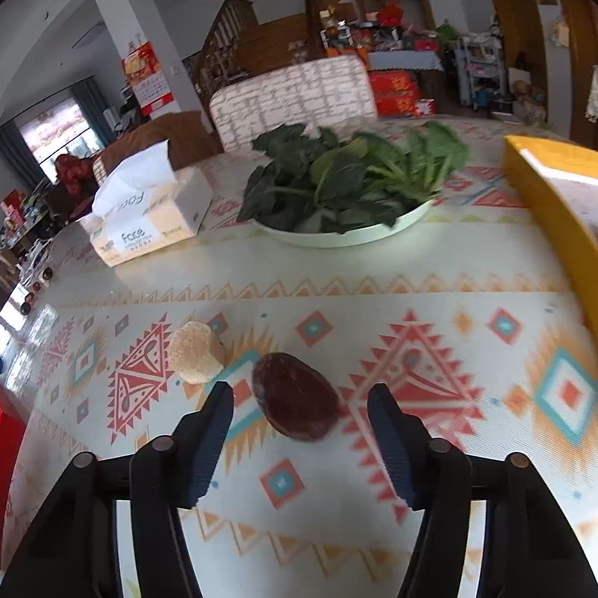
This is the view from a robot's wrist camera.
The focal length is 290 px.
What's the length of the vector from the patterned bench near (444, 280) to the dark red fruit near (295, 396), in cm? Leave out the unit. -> 11.6
